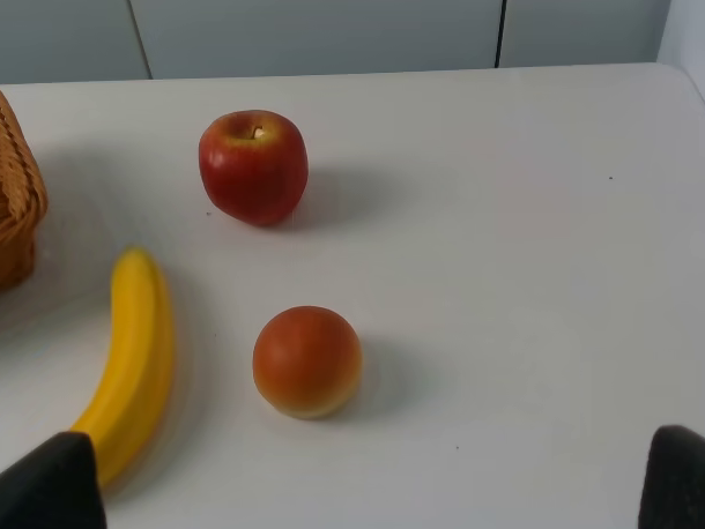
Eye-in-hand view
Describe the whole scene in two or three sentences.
A white tabletop holds a red apple, a yellow banana and a round orange-brown item with a paler base. Part of a woven brown basket shows at the left edge, and grey panels run along the back. Two dark gripper fingers reach in from the lower corners.
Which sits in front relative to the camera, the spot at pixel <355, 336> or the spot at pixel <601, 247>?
spot at pixel <355, 336>
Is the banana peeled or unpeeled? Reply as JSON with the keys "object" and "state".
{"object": "banana", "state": "unpeeled"}
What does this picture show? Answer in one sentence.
It shows a gripper's view of a white table with an apple, a banana, a round orange-brown object and the edge of a woven basket.
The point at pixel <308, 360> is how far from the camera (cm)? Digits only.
39.6
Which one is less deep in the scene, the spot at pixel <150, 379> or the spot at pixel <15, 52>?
spot at pixel <150, 379>
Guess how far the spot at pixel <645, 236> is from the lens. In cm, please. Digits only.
52.0
